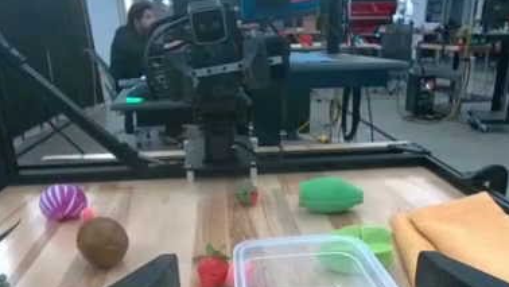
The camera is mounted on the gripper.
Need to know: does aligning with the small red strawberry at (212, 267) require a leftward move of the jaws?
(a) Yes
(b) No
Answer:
a
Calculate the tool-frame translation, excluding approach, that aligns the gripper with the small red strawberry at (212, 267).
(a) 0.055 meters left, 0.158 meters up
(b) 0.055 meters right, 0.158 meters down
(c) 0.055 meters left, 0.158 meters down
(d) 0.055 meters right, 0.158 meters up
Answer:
c
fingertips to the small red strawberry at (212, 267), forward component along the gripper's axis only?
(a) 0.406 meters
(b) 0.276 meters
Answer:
b
